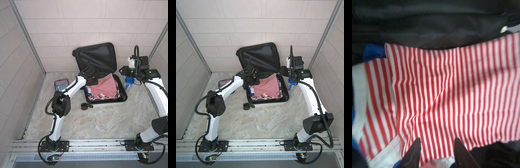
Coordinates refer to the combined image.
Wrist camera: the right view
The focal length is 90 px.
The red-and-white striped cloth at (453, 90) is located 10.0cm from the end effector's fingertips.
